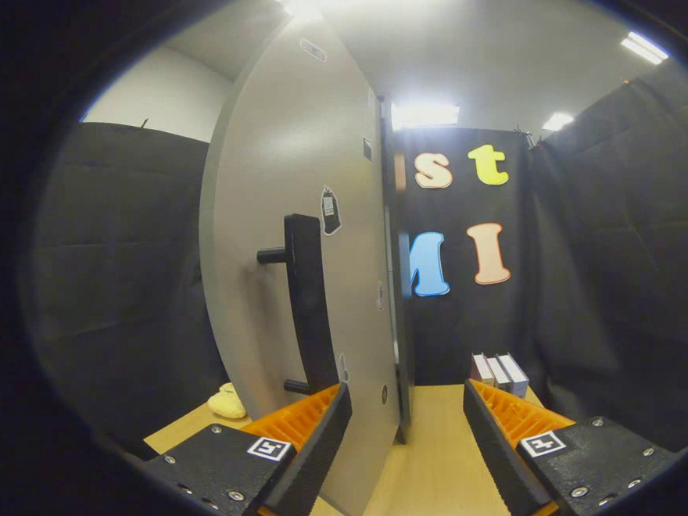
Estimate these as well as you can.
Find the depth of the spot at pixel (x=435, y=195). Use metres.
0.884 m

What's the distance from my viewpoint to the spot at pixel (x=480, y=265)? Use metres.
0.825 m

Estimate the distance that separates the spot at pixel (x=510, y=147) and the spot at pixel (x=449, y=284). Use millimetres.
726 mm

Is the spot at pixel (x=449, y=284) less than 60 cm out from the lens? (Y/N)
N

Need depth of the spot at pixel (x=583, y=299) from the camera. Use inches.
20.9 in

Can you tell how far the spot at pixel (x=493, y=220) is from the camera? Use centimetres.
81.2 cm

